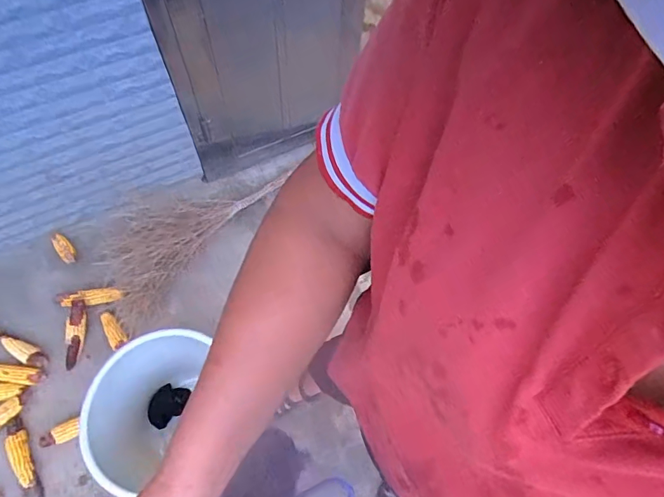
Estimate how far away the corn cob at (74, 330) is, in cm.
126.3
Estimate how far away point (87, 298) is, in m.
1.28
